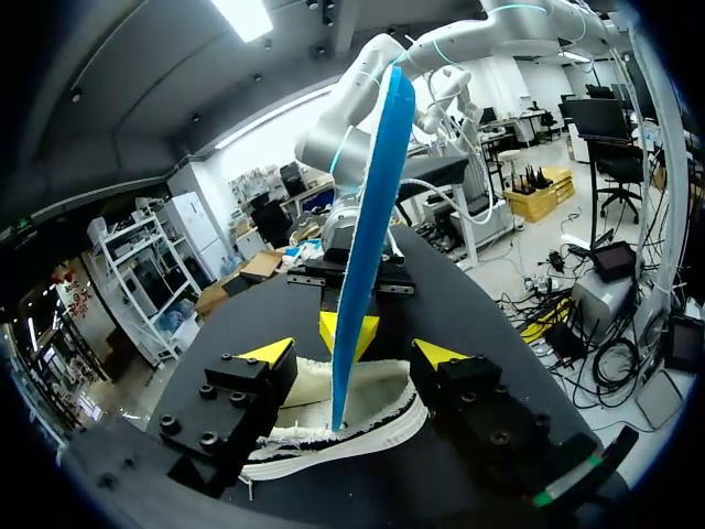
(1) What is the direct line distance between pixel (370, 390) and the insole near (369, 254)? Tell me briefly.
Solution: ~20.3cm
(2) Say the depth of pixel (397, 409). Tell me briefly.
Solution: The depth is 14.9cm.
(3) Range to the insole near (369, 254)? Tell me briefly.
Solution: Depth: 7.4cm.
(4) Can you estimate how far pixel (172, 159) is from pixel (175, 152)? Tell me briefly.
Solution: Estimated: 23.0cm.
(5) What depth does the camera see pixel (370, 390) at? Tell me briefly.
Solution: Roughly 21.9cm.
